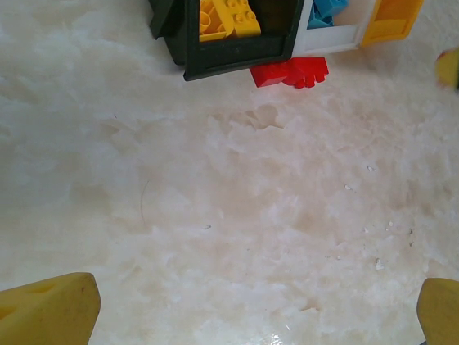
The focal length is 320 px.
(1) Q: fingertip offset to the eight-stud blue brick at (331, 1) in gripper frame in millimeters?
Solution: right 81, up 89 and forward 338
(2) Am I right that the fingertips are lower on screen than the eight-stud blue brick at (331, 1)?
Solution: yes
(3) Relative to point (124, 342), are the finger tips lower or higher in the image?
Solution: higher
